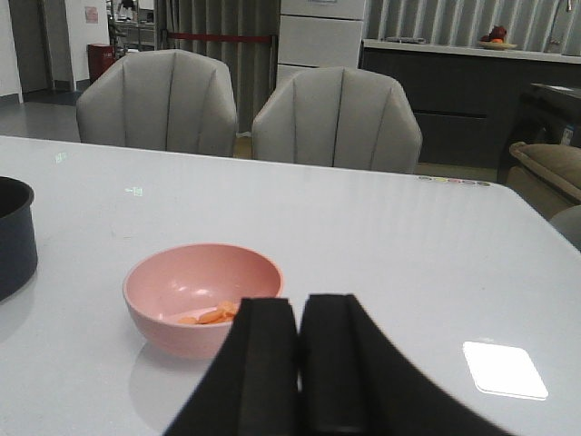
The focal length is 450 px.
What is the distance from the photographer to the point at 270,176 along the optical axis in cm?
85.7

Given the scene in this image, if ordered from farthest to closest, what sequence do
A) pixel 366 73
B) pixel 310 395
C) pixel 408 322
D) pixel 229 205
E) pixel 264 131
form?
1. pixel 366 73
2. pixel 264 131
3. pixel 229 205
4. pixel 408 322
5. pixel 310 395

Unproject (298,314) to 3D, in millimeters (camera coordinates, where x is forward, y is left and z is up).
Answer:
(450, -11, -107)

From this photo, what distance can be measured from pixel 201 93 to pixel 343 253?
94.0 centimetres

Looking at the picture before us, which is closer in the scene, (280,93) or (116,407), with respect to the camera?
(116,407)

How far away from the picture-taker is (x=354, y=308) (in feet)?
0.339

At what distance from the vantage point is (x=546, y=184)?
1416 mm

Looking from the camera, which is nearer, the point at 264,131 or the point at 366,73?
the point at 264,131

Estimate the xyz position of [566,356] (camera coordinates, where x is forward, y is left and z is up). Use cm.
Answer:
(42.2, -26.1, -13.9)

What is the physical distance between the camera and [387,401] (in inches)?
2.88

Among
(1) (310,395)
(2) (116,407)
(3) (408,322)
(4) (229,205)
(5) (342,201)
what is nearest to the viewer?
(1) (310,395)

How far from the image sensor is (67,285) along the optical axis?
0.467 m

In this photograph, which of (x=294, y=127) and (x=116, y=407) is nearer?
(x=116, y=407)

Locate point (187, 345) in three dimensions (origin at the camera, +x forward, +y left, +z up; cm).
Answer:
(34.4, 7.7, -10.5)

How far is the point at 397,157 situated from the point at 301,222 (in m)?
0.673

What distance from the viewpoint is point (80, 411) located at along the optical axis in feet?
1.061

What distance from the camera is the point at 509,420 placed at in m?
0.345

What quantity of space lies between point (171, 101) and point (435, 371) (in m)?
1.221

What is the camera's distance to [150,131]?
55.34 inches

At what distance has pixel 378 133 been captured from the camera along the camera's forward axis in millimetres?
1296

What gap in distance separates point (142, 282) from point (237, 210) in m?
0.300

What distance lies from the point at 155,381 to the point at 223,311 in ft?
0.289
